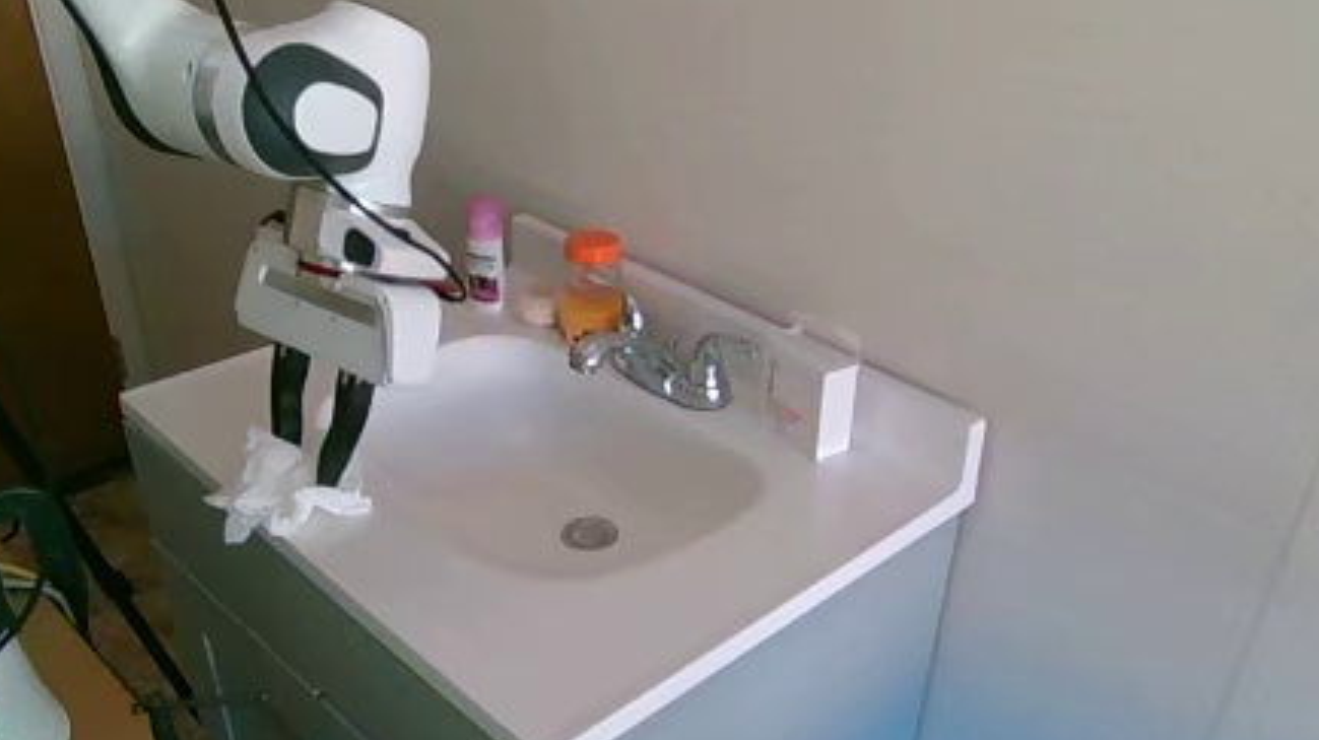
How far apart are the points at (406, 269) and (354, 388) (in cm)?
10.4
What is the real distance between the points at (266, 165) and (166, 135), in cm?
9.0
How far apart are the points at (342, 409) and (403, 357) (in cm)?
7.9
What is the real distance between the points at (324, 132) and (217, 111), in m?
0.066
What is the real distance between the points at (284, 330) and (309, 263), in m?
0.069
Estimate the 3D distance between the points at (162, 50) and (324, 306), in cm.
19.9
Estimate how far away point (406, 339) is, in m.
0.856
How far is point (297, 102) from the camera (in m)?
0.765
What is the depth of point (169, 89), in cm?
78.5
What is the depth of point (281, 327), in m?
0.927
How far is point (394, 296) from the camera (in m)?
0.844
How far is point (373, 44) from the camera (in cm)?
82.6
